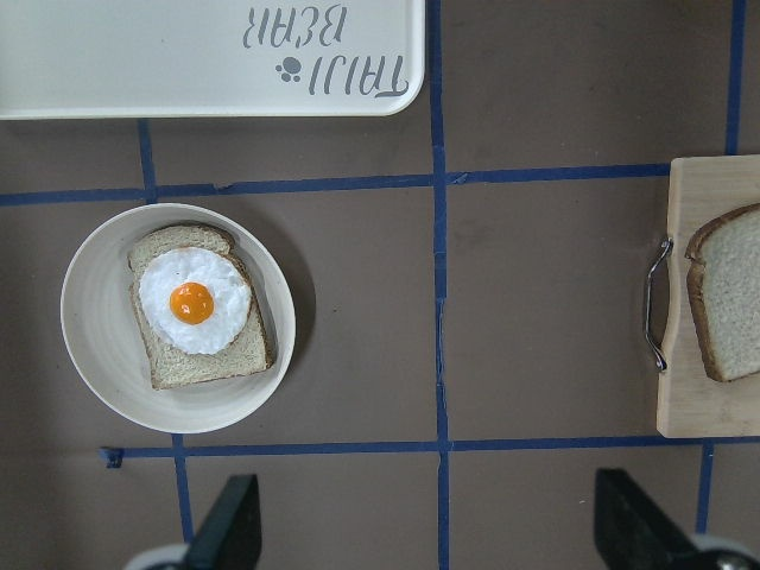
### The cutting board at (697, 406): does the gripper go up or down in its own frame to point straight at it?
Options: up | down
down

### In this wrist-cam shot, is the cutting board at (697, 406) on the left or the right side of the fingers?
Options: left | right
right

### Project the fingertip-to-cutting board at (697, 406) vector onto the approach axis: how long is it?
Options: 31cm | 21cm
31cm

